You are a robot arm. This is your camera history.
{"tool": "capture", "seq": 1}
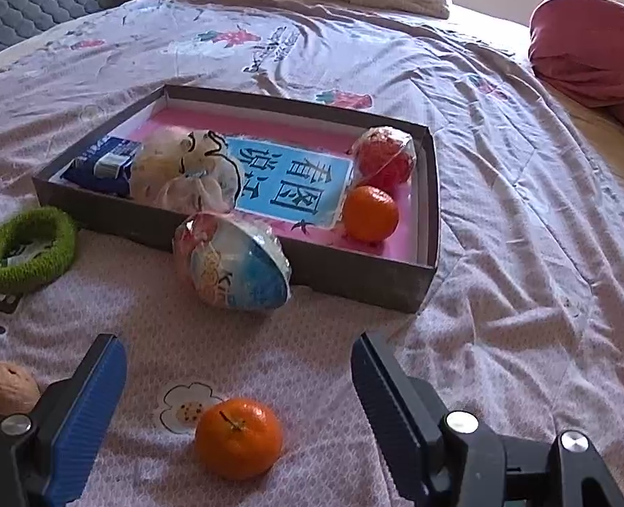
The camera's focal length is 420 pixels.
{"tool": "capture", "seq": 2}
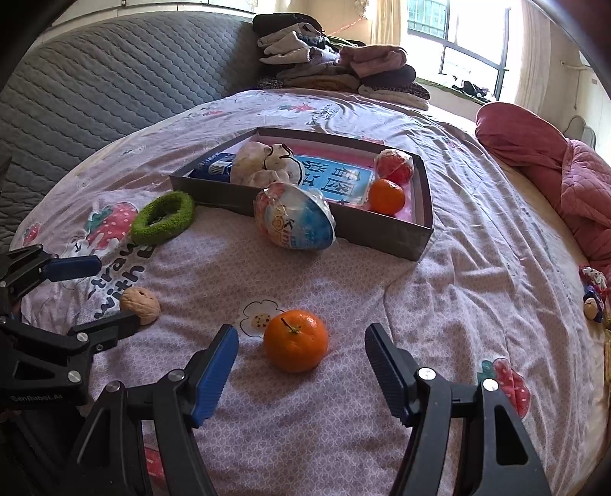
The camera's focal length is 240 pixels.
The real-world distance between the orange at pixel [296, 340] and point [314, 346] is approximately 1.1 cm.
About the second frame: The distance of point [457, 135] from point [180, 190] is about 76.4 cm.
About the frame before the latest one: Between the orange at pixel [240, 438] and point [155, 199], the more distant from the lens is point [155, 199].
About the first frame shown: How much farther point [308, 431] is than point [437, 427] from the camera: 11.0 cm.
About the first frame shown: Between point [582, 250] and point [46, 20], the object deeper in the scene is point [46, 20].
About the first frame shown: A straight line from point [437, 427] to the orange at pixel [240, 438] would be 10.8 cm long.
